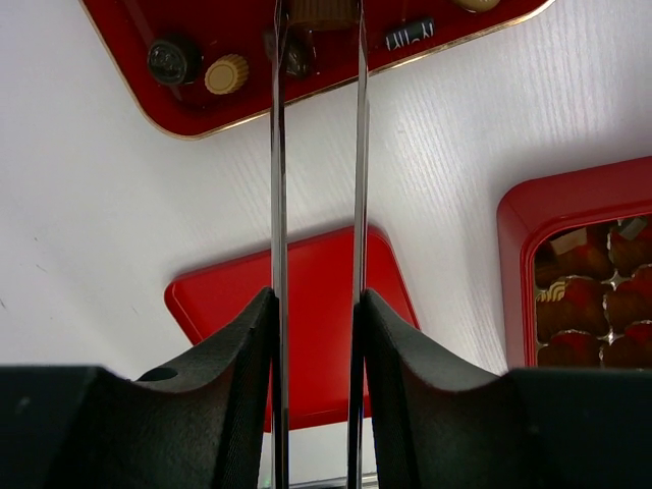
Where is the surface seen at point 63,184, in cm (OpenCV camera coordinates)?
(-19.0, -4.5, 28.6)

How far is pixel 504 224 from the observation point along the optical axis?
247 millimetres

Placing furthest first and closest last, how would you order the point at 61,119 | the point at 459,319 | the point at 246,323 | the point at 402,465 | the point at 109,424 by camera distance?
the point at 459,319 → the point at 61,119 → the point at 246,323 → the point at 402,465 → the point at 109,424

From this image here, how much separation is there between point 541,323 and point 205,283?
0.802ft

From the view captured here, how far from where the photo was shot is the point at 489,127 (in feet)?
0.773

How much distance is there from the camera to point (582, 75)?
217 mm

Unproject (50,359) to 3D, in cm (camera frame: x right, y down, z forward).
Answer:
(-27.0, 11.0, 38.6)

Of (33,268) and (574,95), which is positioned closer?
(574,95)

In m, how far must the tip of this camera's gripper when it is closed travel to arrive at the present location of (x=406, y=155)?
0.136

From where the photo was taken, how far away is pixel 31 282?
1.105 feet

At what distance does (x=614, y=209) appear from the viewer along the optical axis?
0.199 metres

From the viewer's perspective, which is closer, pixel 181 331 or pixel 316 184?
pixel 316 184

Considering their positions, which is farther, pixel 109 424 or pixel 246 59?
pixel 246 59

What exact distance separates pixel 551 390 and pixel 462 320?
0.966 ft

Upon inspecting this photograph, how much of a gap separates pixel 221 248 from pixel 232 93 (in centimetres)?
11.3

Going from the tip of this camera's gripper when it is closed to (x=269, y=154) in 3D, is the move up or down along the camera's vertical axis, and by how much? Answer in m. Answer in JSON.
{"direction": "up", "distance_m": 0.078}

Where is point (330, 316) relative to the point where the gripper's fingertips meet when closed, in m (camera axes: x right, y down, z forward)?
(0.006, 0.037, 0.168)

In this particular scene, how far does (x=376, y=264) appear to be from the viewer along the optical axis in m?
0.286

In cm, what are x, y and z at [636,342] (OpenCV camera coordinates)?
(21.5, 6.7, 27.5)

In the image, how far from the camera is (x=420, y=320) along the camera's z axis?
1.033ft

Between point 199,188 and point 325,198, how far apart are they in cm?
8.8

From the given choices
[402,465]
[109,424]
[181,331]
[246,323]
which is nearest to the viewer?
[109,424]

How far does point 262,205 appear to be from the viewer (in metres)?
0.277

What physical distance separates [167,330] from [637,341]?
0.363 meters

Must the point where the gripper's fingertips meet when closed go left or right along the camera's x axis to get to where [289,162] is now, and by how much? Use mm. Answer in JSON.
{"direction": "left", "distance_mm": 21}

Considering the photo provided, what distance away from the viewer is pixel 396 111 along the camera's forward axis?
23.7 cm

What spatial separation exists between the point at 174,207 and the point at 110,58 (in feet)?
0.334
